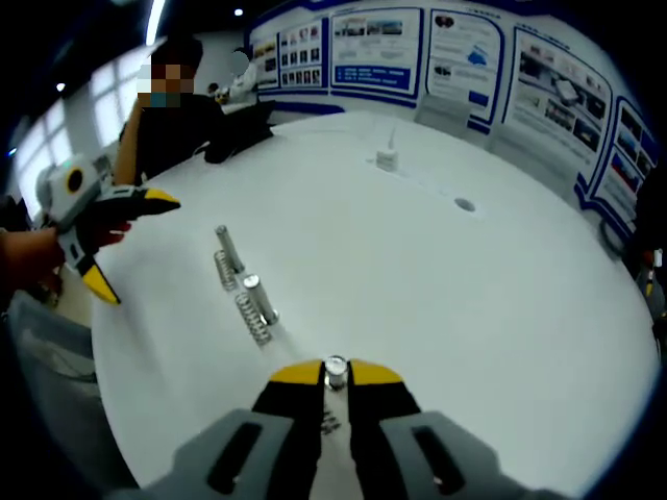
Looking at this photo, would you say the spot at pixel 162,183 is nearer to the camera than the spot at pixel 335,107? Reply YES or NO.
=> YES
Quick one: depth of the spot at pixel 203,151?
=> Approximately 21.5 inches
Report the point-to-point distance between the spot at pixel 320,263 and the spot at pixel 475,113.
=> Approximately 77.5 inches
